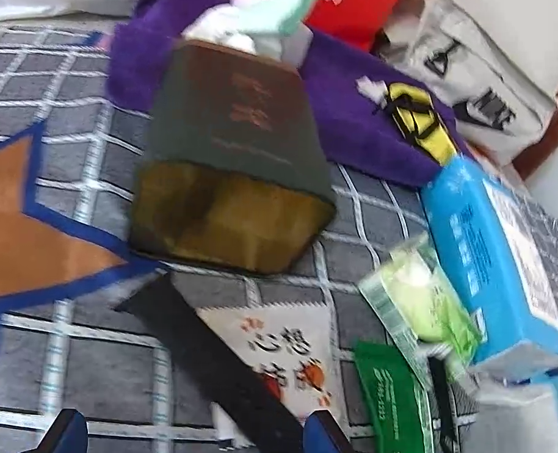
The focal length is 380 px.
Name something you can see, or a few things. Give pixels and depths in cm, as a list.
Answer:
- black strap (226,370): 14.3 cm

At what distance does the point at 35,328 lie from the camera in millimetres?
120

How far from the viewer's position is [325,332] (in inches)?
7.10

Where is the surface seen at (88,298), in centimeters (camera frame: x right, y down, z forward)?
(-7.8, 2.8, 13.9)

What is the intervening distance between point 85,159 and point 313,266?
0.452 feet

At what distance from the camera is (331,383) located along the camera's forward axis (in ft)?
0.53

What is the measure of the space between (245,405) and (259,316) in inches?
1.74

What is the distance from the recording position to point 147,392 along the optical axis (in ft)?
0.41

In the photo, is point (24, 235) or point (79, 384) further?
point (24, 235)

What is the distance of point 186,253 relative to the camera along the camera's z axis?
6.60 inches

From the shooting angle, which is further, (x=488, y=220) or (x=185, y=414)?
(x=488, y=220)

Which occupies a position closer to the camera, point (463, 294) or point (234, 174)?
point (234, 174)

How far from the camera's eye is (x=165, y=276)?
0.16 meters

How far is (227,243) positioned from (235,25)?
8.88 inches

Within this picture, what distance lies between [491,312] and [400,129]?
0.21 metres

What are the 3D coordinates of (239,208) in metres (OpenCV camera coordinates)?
(-0.015, -0.007, 0.147)

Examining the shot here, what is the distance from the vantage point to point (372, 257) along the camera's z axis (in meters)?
0.23

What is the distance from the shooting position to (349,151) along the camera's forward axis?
0.27m
